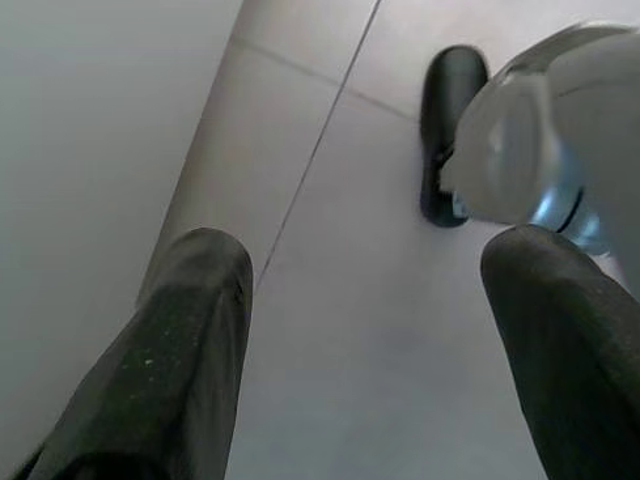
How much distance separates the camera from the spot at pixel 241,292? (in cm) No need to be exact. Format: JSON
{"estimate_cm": 9}

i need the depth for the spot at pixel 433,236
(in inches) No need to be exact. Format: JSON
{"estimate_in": 24}

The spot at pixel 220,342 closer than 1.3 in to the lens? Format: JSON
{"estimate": false}

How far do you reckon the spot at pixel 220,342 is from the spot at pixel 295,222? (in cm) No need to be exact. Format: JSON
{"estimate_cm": 54}

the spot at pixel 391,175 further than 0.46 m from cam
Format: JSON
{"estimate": true}

